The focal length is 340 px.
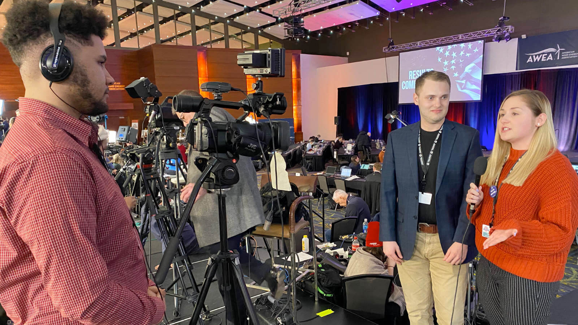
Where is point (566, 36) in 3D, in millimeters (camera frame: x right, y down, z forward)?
(7399, -3360, 9039)

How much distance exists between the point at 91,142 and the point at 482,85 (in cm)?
1325

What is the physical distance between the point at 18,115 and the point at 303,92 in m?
16.2

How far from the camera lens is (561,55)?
922 centimetres

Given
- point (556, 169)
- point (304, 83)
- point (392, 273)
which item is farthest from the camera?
point (304, 83)

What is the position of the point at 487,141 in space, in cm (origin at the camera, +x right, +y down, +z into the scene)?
(761, -83, 1302)

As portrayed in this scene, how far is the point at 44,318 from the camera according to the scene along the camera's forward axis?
0.80 m

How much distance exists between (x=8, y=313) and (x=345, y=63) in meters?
17.5

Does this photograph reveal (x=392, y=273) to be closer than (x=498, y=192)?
No

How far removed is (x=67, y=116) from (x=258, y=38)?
60.1ft

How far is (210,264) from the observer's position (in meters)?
1.55

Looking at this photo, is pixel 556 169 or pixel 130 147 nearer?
pixel 556 169

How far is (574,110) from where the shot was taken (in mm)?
10883

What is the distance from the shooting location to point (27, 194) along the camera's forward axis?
0.72m

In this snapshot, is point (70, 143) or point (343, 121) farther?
point (343, 121)

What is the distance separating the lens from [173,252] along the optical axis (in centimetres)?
129

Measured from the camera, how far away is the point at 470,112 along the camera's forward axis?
524 inches

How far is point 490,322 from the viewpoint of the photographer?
1701 millimetres

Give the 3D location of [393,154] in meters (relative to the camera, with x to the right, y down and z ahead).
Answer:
(0.60, -0.04, 1.95)

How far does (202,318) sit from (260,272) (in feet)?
2.06

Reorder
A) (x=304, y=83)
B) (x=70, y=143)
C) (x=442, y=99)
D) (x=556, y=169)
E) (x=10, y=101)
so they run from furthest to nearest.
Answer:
(x=304, y=83)
(x=10, y=101)
(x=442, y=99)
(x=556, y=169)
(x=70, y=143)

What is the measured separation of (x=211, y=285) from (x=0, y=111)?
197 inches

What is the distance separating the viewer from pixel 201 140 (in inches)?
55.7
